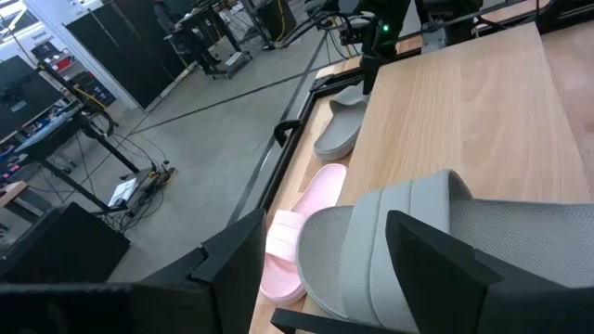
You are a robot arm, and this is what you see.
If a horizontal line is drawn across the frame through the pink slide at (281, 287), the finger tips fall above it.
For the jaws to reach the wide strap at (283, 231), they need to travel 3.6 centimeters to the left, 19.2 centimeters down and 30.7 centimeters forward.
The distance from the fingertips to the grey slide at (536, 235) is 15.4 centimeters.
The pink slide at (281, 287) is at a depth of 42.4 centimeters.
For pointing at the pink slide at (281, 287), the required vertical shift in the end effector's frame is down.
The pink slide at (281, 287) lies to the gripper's left.
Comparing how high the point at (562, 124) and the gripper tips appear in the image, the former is higher.
